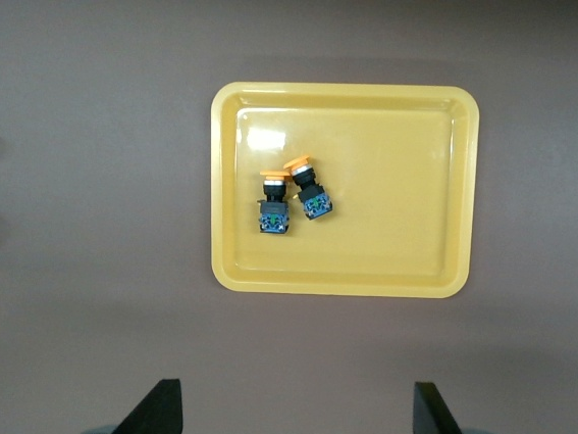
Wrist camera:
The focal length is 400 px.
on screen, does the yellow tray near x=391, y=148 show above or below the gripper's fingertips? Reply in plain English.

In the picture, the yellow tray near x=391, y=148 is above the gripper's fingertips.

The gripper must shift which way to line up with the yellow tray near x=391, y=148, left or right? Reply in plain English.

Confirmed: right.

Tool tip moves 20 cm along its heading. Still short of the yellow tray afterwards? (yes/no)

yes

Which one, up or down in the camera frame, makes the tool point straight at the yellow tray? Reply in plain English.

Up, toward the yellow tray.

